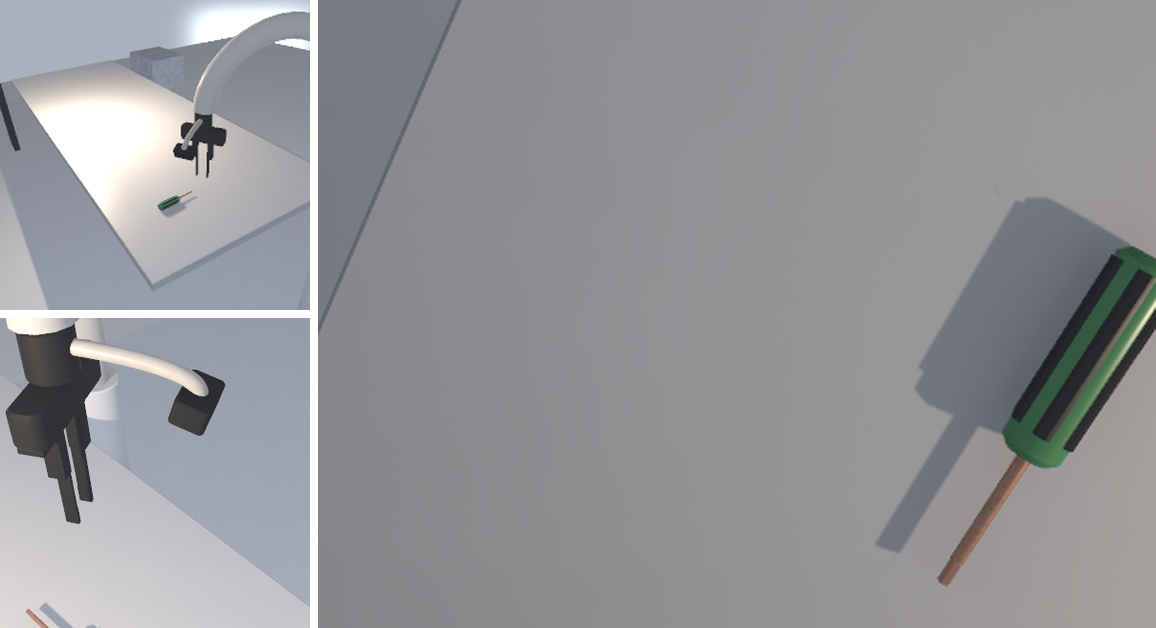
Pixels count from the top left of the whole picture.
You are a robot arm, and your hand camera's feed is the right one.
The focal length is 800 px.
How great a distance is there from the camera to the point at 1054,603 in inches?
11.62

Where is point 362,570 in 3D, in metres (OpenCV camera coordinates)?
(-0.141, 0.097, 0.309)

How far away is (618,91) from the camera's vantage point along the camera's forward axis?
10.00 inches

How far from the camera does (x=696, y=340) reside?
10.82 inches

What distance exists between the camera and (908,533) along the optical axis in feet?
0.95

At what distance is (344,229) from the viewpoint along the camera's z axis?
3.623 ft

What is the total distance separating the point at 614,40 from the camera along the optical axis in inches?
9.85

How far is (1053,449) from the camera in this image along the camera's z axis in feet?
0.83

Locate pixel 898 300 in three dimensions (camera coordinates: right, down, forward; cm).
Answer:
(5.4, -0.5, 26.7)

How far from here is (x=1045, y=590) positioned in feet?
0.96

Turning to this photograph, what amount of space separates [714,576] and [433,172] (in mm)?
172
